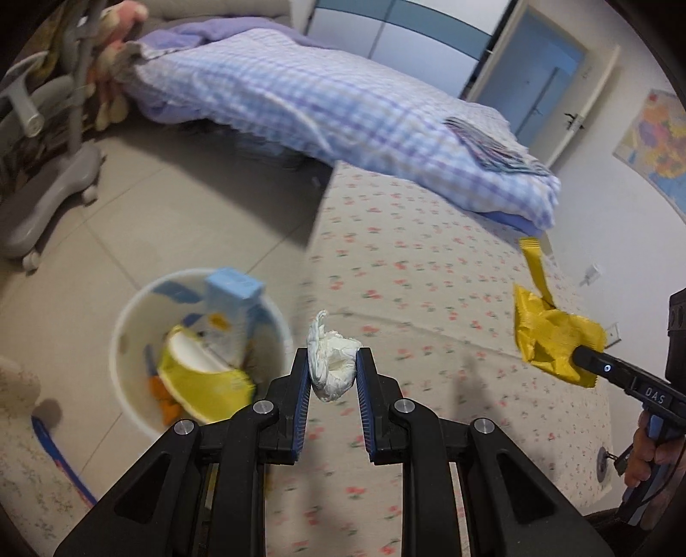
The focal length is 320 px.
| the white bin near (x=129, y=309) vs the bed near (x=429, y=274) farther | The bed |
| camera range to the crumpled white tissue near (x=332, y=364) | 4.2 in |
| real distance the bed near (x=429, y=274) to the light-blue box near (x=234, y=288) | 9.4 in |
